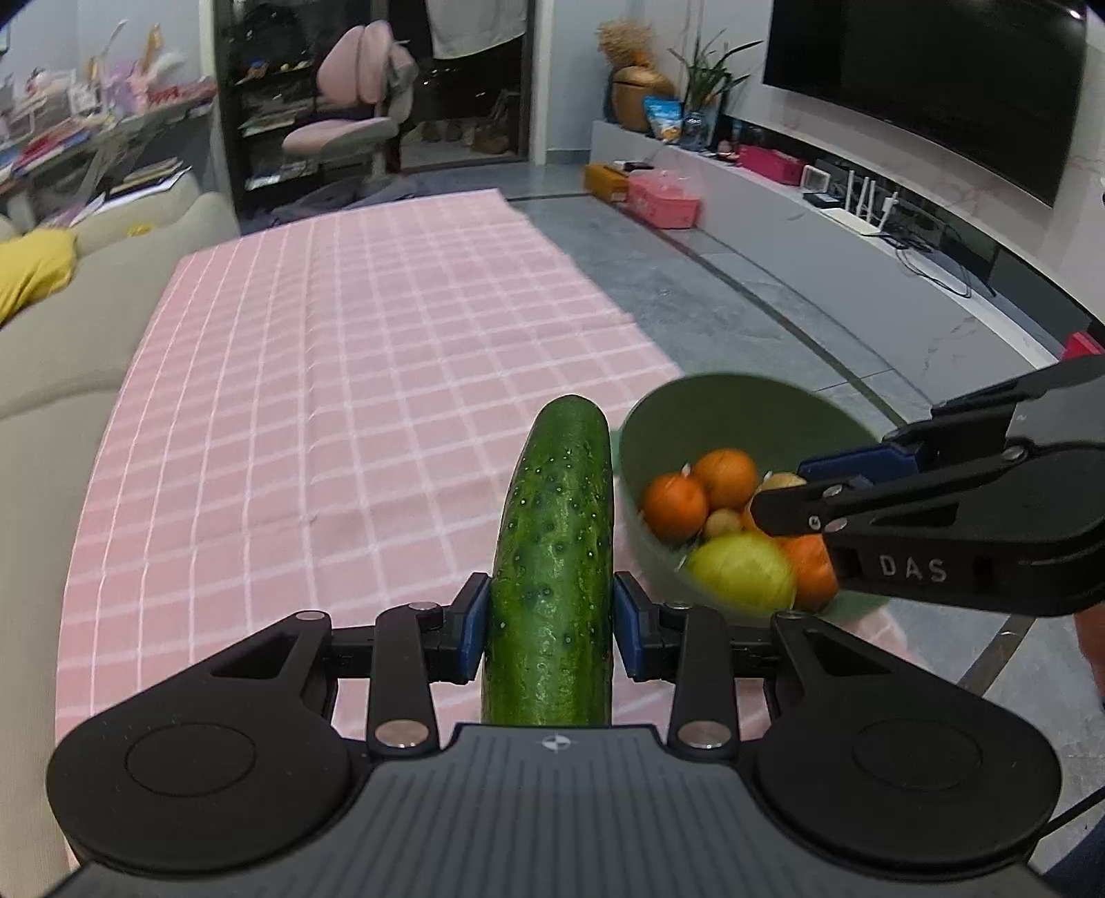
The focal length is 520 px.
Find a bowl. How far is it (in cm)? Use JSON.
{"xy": [718, 408], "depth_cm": 35.8}
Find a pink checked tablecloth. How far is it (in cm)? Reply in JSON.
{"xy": [359, 386], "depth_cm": 44.3}
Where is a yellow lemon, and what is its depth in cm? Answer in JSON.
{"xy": [742, 569], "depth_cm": 25.8}
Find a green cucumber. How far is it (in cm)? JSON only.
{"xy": [557, 552], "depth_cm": 13.4}
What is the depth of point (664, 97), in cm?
199.6
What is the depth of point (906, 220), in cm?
127.1
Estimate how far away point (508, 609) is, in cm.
12.6
